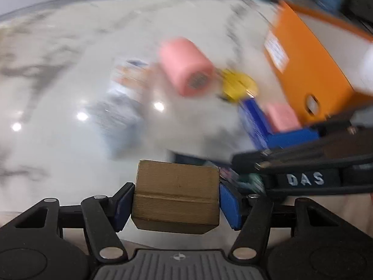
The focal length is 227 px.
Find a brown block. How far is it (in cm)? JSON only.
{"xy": [175, 200], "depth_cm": 12.4}
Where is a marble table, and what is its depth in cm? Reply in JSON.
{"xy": [41, 118], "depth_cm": 27.0}
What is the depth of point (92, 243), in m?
0.064
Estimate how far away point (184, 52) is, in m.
0.291
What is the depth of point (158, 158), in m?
0.258
